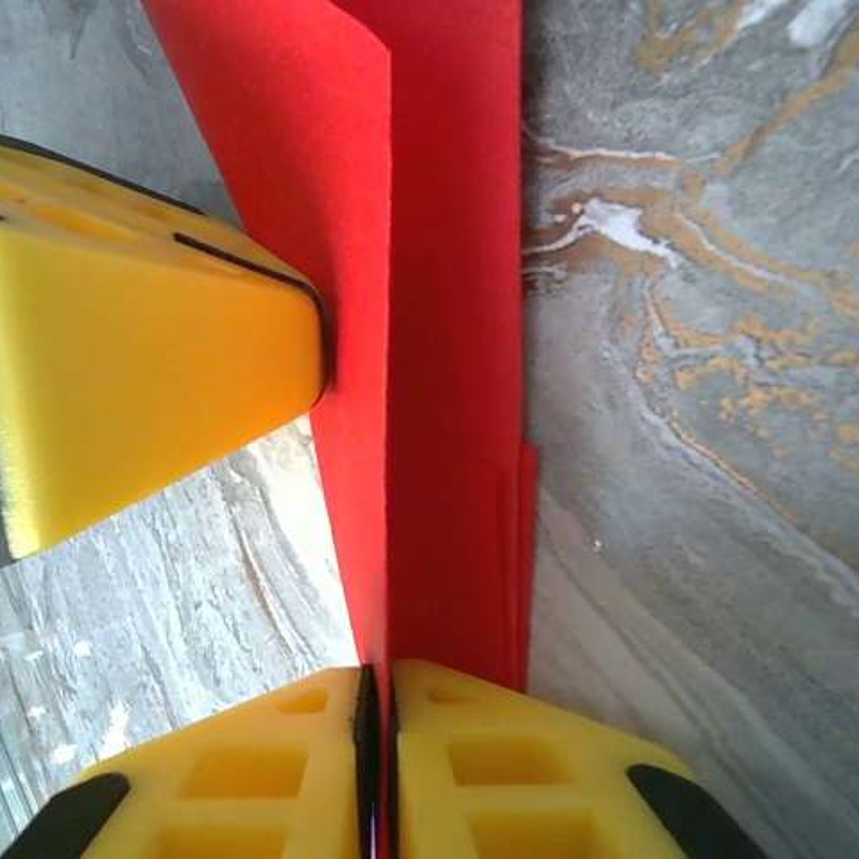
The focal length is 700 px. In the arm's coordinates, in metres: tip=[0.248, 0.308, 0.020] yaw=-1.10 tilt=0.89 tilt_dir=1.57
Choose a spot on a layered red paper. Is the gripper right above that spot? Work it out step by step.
Layered red paper: at (357, 120)
Spot straight below the gripper: (415, 678)
Gap right in the picture ≈ 0.002 m
Gap up in the picture ≈ 0.073 m
Picture right, in the arm's axes = (cos(yaw), sin(yaw)) = (cos(-1.10), sin(-1.10)) = (0.454, -0.891)
Picture up, in the arm's axes = (-sin(yaw), cos(yaw)) = (0.891, 0.454)
Move = gap right × picture right + gap up × picture up = 0.002 × (0.454, -0.891) + 0.073 × (0.891, 0.454) = (0.066, 0.031) m
Target = tip + move = (0.248, 0.308) + (0.066, 0.031) = (0.314, 0.339) m
Length of the move = √(0.066² + 0.031²) = 0.073 m
Lined up (within 0.02 m)? 0.073 ≥ 0.02, so no
